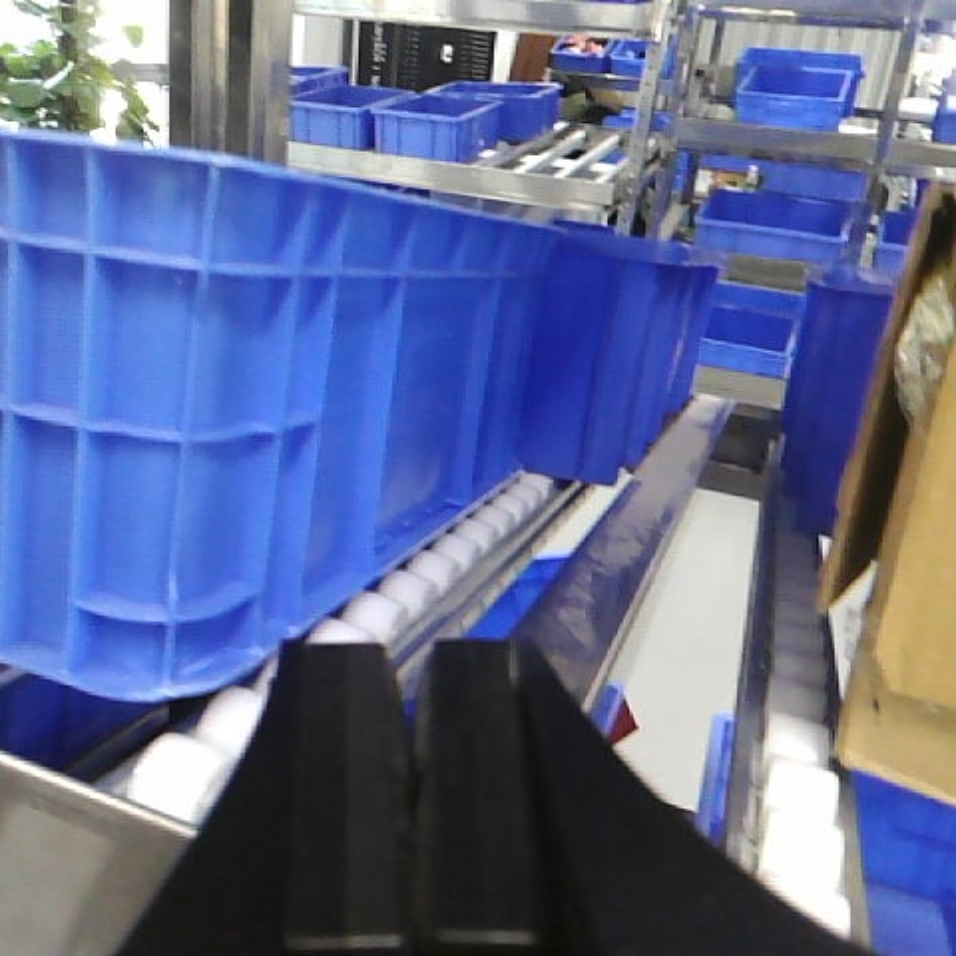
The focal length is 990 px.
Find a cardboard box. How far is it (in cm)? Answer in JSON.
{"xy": [947, 518], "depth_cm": 31.8}
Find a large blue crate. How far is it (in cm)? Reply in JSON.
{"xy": [172, 381], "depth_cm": 29.2}
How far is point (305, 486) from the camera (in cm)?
35.3
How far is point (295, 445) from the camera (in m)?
0.346
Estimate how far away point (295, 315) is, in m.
0.317
